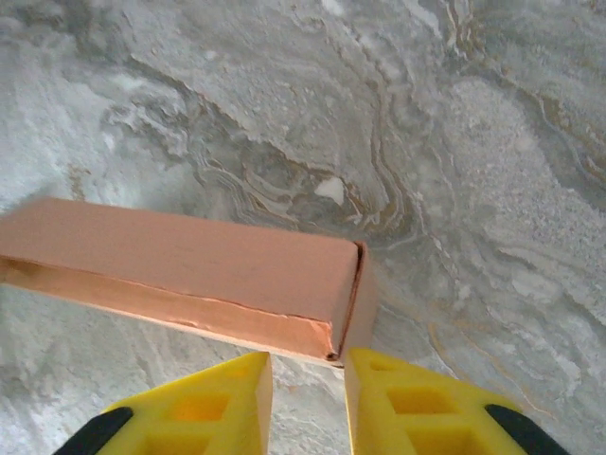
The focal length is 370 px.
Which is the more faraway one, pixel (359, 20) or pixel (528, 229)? pixel (359, 20)
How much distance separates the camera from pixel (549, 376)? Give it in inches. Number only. 7.4
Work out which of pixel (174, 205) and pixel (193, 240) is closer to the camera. pixel (193, 240)
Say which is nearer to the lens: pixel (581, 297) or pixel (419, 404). pixel (419, 404)
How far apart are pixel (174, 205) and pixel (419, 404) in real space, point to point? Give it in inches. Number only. 9.5
